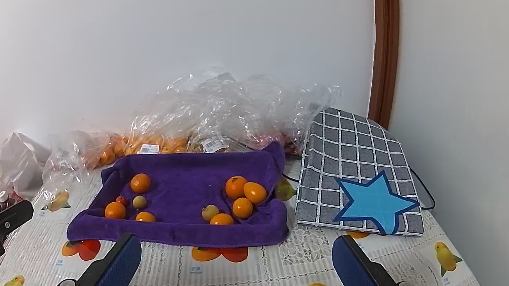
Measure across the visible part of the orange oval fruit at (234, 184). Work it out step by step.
Physical span ≈ 4.3 cm
Edge pixels: (232, 199), (237, 175)
Span in the image = sqrt((237 - 232)^2 + (199 - 175)^2) = 25 px
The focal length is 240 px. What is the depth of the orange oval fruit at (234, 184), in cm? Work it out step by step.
Distance from the camera = focal length * physical span / span in the image = 240 * 4.3 / 25 = 41.3 cm
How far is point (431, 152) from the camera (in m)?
0.442
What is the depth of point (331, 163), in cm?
45.6
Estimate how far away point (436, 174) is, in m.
0.427
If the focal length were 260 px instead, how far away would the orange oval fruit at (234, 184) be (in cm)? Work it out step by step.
Distance from the camera = focal length * physical span / span in the image = 260 * 4.3 / 25 = 44.7 cm
